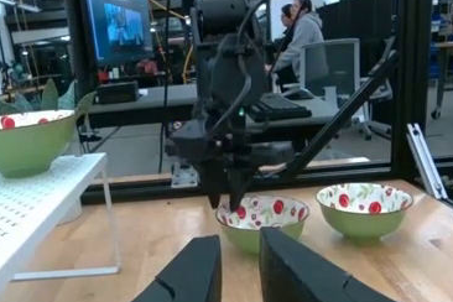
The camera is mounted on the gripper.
Forward distance along the approach axis, fingertips to the bowl at (12, 142)? Report lengths in centimeters.
Answer: about 24.9 centimetres
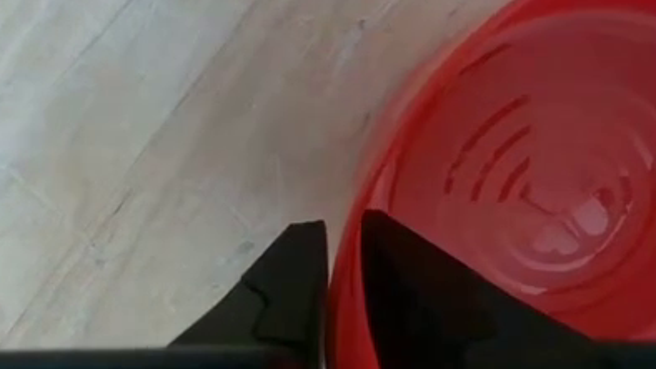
Forward distance along the approach axis, fingertips to the glossy round red bowl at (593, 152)? Report lengths in centimeters.
Answer: about 0.9 centimetres
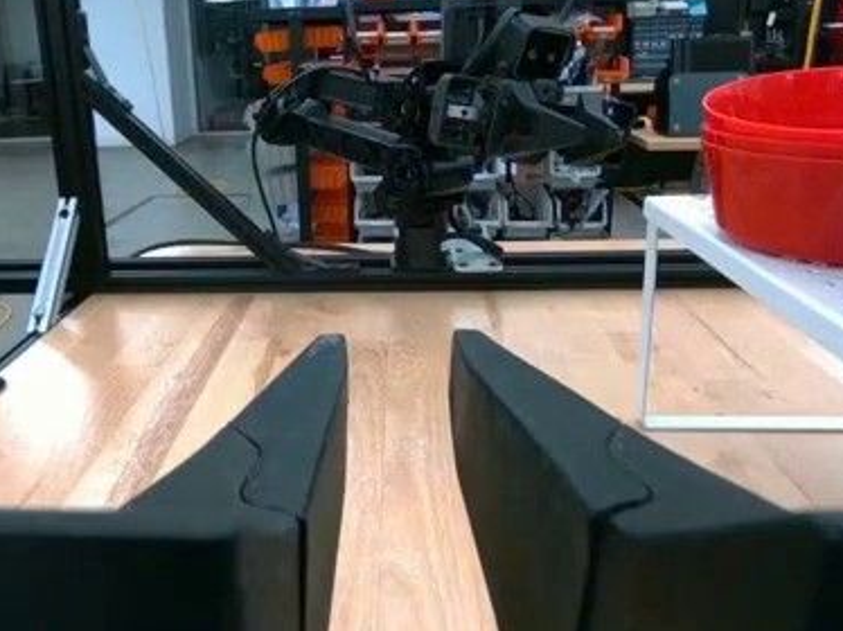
Forward distance along the approach axis, fingertips to the glossy round red bowl at (747, 143)? Report lengths in centimeters.
Answer: about 22.9 centimetres
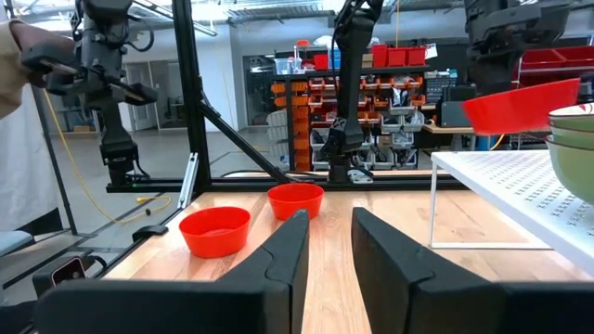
Forward distance along the approach axis, fingertips to the red bowl at (510, 111)? Report lengths in centimeters.
Answer: about 25.0 centimetres
